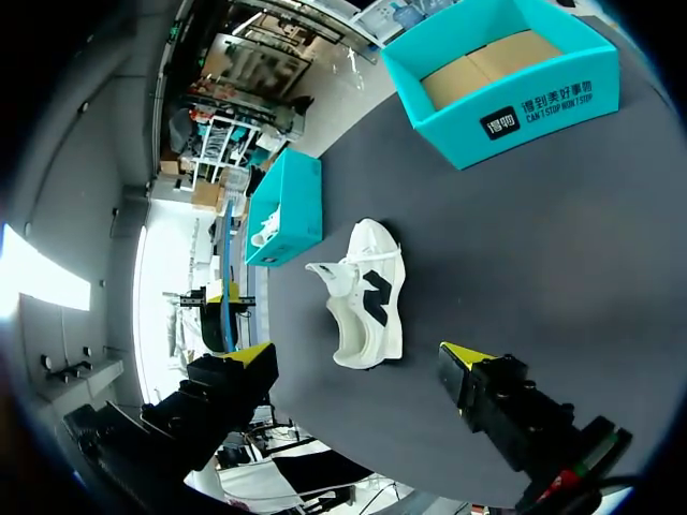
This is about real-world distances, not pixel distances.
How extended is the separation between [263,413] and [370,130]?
2422 mm

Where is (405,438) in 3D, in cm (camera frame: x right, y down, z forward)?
(9.8, 36.4, 36.1)

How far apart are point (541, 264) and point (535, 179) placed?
0.128 m

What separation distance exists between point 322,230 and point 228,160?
12.859 ft

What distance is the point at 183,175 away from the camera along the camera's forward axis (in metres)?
3.590

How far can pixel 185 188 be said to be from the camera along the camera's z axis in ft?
12.009

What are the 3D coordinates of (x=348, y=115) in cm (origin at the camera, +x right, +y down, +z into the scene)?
(-10.9, -160.0, 204.2)

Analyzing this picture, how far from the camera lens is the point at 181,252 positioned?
339.5cm

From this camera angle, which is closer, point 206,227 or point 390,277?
point 390,277

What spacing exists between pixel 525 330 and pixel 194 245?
4683mm

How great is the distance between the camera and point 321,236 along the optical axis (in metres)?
0.644

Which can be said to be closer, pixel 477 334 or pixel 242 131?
pixel 477 334

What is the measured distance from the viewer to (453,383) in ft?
0.278

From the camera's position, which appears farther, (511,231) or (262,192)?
(262,192)

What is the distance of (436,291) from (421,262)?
61mm

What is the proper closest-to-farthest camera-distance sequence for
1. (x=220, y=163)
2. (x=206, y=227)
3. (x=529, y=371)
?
(x=529, y=371) < (x=220, y=163) < (x=206, y=227)

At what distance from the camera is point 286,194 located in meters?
0.590

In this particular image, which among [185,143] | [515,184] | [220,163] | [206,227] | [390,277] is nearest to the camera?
[515,184]

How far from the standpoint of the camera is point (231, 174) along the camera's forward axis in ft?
8.243

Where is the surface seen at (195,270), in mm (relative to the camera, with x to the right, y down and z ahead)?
(-2968, 122, 3346)

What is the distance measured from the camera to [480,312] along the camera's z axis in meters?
0.303

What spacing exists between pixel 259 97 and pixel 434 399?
152.67 inches

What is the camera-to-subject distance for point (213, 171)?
3.595 m
